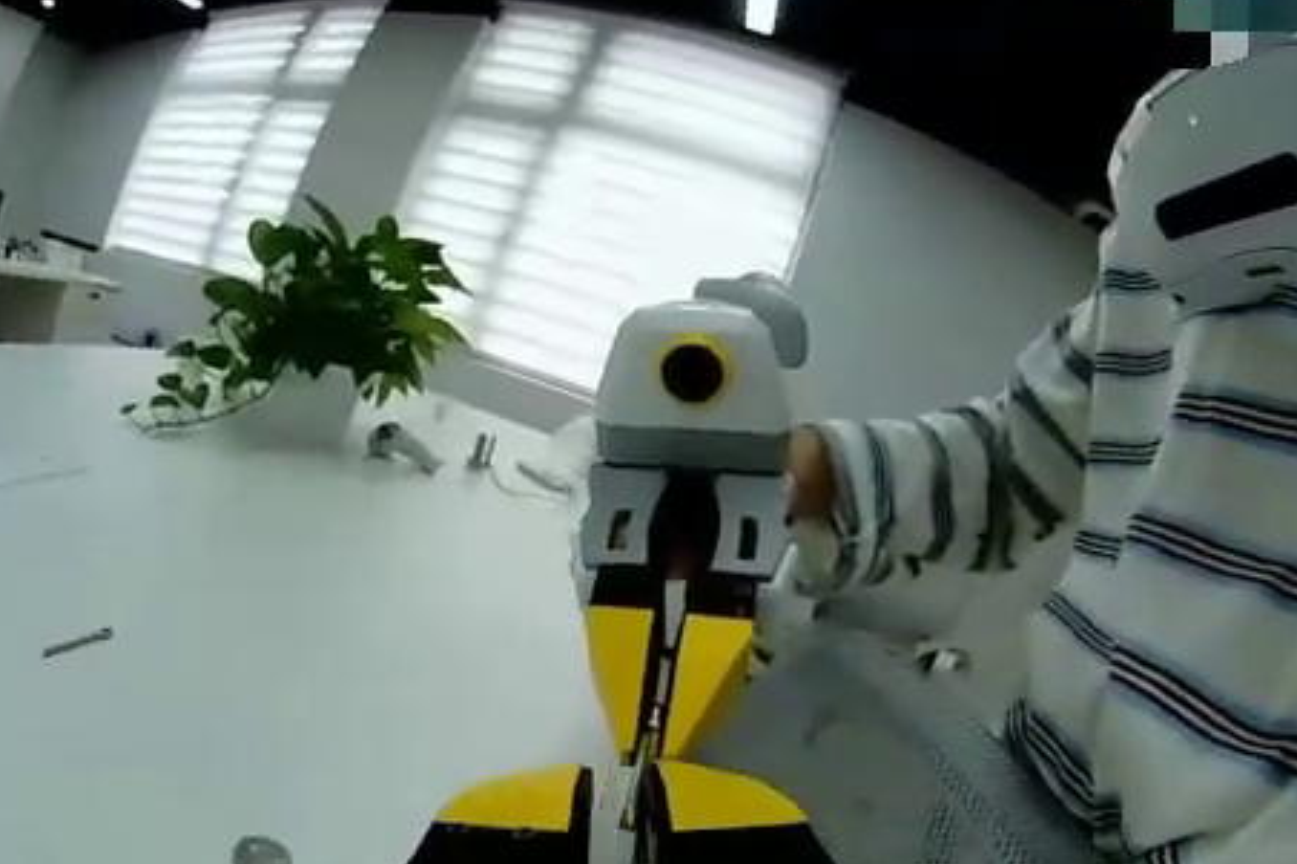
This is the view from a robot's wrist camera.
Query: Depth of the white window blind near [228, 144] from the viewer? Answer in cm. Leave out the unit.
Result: 258.7
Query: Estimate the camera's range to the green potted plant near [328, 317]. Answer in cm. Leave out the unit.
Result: 76.7
